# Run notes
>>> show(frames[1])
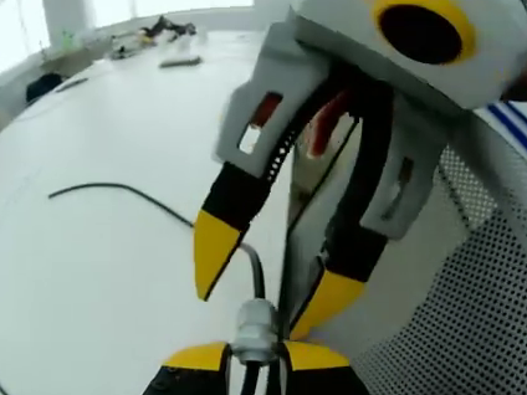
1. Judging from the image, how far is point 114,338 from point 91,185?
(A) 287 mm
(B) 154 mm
(A)
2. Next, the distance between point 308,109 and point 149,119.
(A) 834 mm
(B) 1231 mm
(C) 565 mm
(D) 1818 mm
(C)
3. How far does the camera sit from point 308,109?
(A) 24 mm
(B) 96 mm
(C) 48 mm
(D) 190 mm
(B)
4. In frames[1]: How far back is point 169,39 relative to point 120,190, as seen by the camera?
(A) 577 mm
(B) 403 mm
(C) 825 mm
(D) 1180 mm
(C)
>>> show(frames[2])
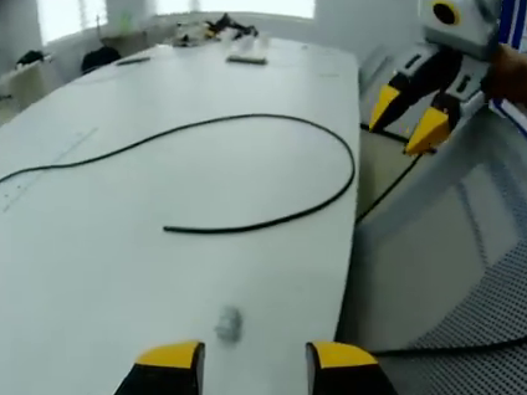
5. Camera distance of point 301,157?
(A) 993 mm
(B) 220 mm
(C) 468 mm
(C)
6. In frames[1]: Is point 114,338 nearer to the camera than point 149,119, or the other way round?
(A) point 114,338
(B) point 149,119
(A)
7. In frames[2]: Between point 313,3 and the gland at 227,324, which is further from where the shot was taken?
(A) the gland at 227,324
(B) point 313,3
(B)
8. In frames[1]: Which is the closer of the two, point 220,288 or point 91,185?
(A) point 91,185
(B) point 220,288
(B)
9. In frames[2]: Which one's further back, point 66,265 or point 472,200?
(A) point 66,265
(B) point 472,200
(A)
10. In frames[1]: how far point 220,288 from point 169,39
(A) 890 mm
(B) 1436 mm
(B)
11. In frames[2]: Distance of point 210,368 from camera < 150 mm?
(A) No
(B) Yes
(A)
